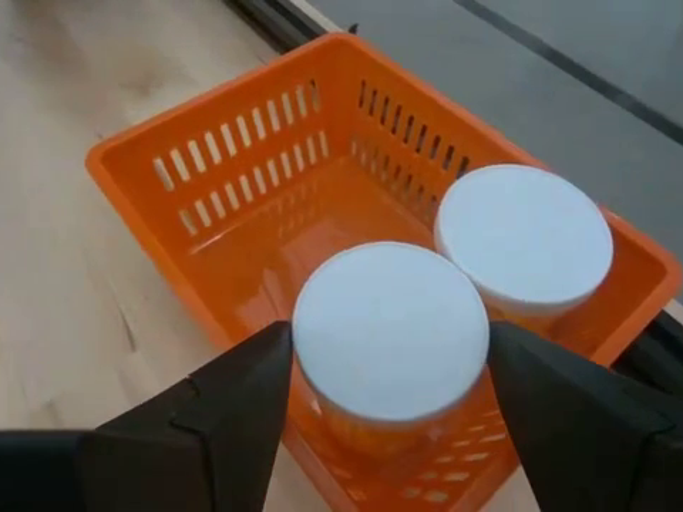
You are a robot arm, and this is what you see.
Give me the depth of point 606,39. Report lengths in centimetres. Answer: 172.5 cm
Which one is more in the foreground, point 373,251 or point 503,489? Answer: point 373,251
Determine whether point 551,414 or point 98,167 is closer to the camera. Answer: point 551,414
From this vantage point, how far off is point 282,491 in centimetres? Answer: 14.8 cm
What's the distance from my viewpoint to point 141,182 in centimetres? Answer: 16.4 cm
